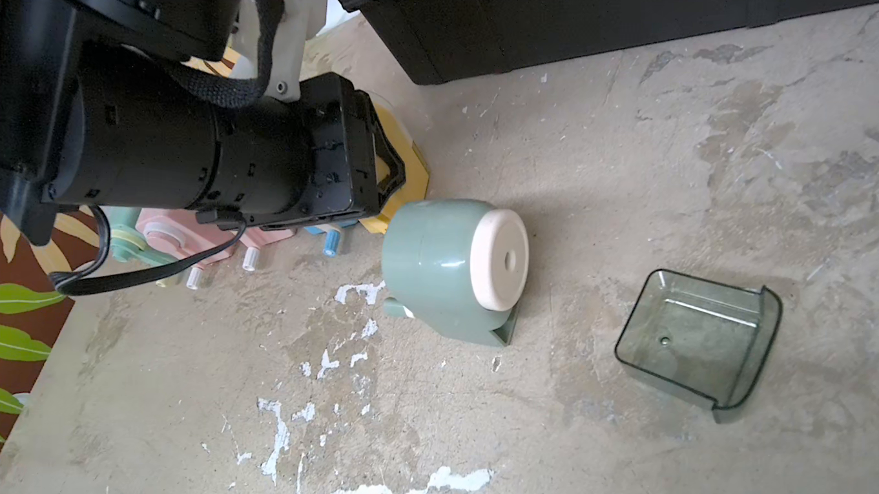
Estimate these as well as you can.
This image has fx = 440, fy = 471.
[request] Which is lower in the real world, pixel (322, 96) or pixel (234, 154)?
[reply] pixel (322, 96)
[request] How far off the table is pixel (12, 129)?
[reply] approximately 217 mm
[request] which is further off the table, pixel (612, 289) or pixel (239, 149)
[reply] pixel (239, 149)
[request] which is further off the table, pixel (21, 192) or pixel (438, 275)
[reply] pixel (21, 192)
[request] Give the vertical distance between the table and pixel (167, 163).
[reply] approximately 182 mm
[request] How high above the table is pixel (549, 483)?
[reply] approximately 0 mm
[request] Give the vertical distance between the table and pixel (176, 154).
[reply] approximately 181 mm
